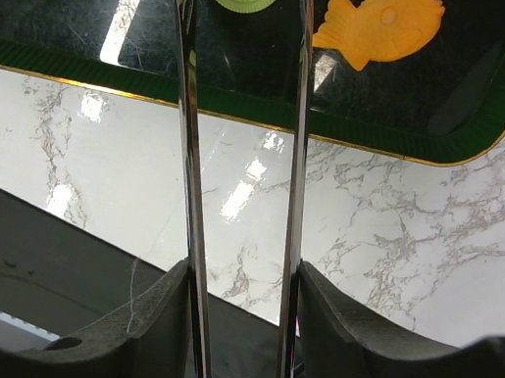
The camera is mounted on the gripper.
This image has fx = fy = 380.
Question: Quick check: is the hand left or right of the tray located at <436, 107> in the frame?
Answer: Left

Question: Looking at this image, if the gripper moves 6.7 inches forward, will the fingertips stop short of the tray located at <436, 107>?
Answer: No

